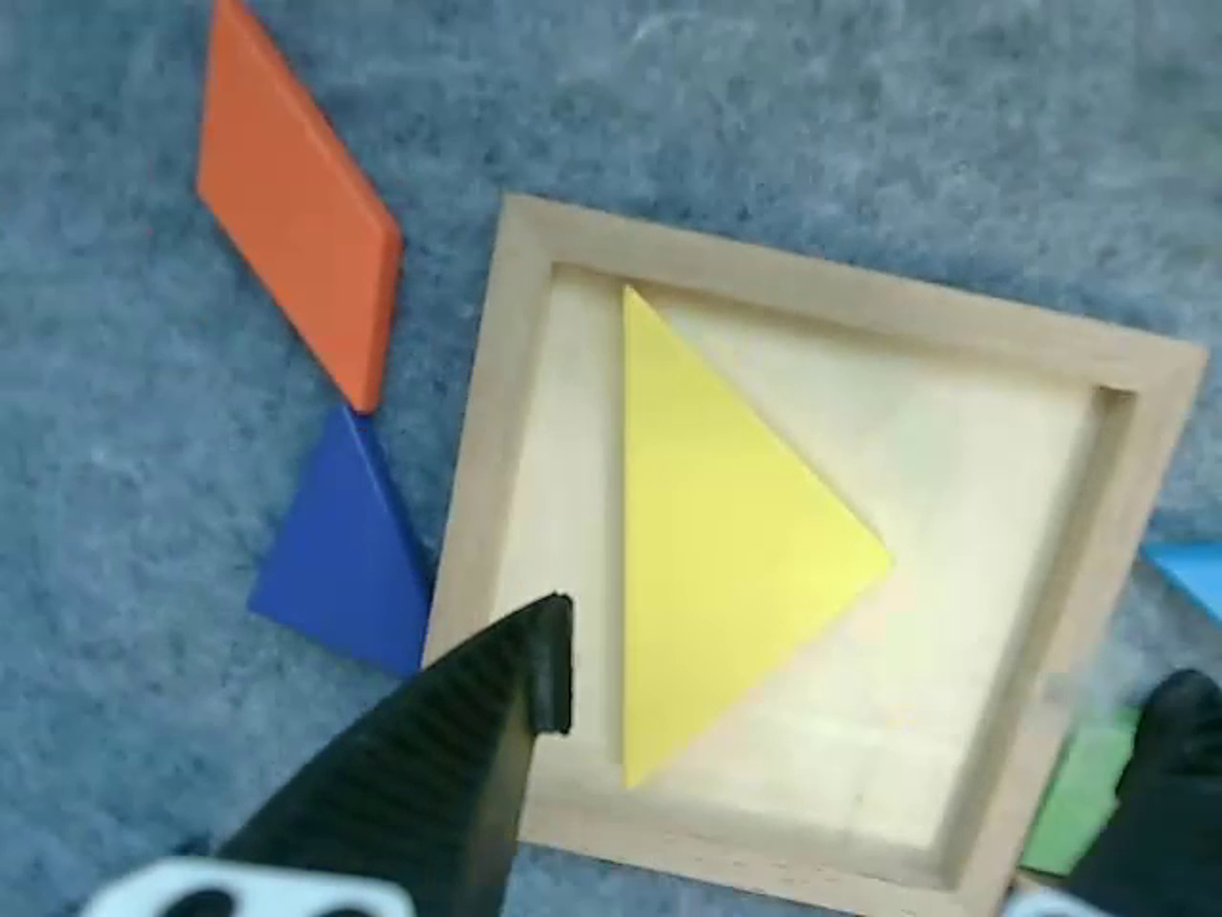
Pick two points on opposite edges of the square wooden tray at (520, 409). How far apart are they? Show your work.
True size ~ 12.1 cm
Edge pixels: (451, 502), (1096, 644)
Apparent size = sqrt((1096 - 451)**2 + (644 - 502)**2) = 660 px
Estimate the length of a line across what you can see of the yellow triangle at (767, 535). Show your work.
True size ~ 4.6 cm
Edge pixels: (624, 536), (878, 535)
Apparent size = sqrt((878 - 624)**2 + (536 - 535)**2) = 254 px
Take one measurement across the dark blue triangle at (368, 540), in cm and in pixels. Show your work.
True size ~ 2.8 cm
Edge pixels: (291, 506), (427, 567)
Apparent size = sqrt((427 - 291)**2 + (567 - 506)**2) = 149 px
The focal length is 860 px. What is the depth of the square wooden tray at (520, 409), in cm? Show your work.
Depth = focal length * true size / apparent size = 860 * 12.1 / 660 = 15.8 cm
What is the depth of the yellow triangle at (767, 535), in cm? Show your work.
Depth = focal length * true size / apparent size = 860 * 4.6 / 254 = 15.6 cm
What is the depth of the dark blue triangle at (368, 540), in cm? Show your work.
Depth = focal length * true size / apparent size = 860 * 2.8 / 149 = 16.2 cm
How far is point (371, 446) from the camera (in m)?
0.16
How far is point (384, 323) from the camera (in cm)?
15.8
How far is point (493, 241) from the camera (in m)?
0.16
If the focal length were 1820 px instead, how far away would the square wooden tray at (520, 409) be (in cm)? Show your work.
Depth = focal length * true size / apparent size = 1820 * 12.1 / 660 = 33.4 cm
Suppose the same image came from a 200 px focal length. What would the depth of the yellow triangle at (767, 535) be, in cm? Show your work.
Depth = focal length * true size / apparent size = 200 * 4.6 / 254 = 3.6 cm
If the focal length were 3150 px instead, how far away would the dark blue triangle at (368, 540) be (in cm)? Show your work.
Depth = focal length * true size / apparent size = 3150 * 2.8 / 149 = 59.2 cm
